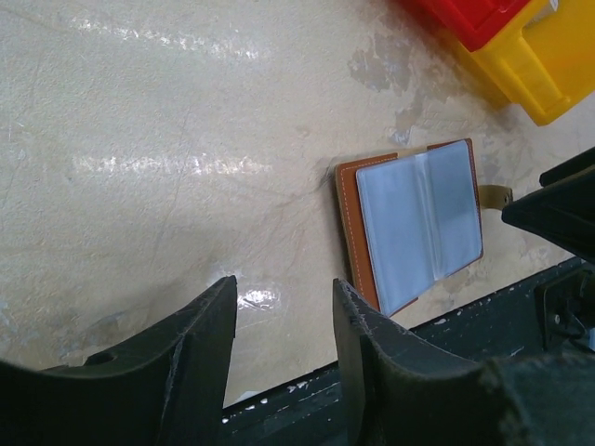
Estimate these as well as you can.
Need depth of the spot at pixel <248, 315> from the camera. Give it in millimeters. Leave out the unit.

191

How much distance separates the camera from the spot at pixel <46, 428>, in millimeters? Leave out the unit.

41

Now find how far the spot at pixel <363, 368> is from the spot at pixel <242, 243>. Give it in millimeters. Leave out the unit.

124

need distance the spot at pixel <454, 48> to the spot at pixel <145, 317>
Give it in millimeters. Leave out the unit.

298

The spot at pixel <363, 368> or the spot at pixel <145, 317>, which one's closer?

spot at pixel <363, 368>

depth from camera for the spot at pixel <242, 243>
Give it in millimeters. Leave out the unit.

189

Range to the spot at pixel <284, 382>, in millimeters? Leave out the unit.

205

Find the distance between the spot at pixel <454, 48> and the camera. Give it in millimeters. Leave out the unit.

292

